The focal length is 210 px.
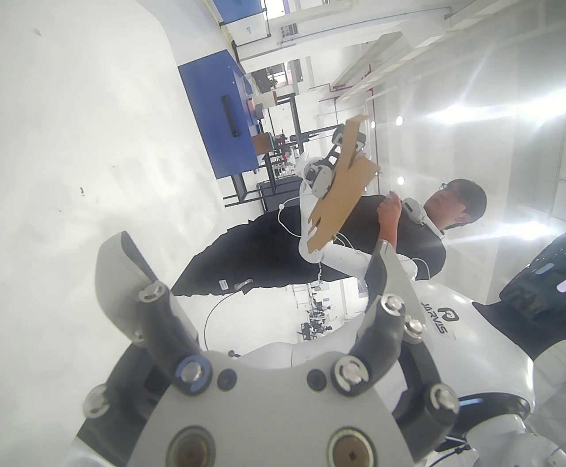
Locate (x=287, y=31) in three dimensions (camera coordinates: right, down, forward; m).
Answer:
(0.311, -4.998, 4.988)

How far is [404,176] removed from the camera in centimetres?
587.3

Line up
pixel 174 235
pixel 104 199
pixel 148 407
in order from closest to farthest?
pixel 148 407
pixel 104 199
pixel 174 235

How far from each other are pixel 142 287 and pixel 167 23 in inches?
128.24

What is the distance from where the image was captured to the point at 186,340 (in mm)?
68

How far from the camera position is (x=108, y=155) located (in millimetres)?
316

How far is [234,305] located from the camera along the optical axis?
2613 millimetres

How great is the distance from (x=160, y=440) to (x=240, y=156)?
84.9cm

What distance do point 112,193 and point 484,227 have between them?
6.09 metres

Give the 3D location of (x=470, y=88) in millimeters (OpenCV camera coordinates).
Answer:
(4115, -3043, 4071)

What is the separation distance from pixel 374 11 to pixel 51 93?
684.4 centimetres

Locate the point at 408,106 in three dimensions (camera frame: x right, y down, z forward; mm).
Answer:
(3568, -3399, 5468)

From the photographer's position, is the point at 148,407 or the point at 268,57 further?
the point at 268,57

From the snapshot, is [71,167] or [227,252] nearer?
[71,167]

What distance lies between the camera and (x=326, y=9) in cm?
458.2

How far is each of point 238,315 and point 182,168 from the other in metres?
2.43

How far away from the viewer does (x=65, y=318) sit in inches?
8.34

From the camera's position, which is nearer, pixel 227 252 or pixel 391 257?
pixel 391 257

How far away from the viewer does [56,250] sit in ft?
0.72

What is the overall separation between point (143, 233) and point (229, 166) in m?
0.54

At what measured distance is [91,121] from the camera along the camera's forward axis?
11.60 inches

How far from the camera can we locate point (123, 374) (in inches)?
2.65

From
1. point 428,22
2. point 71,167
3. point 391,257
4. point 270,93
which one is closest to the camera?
point 391,257
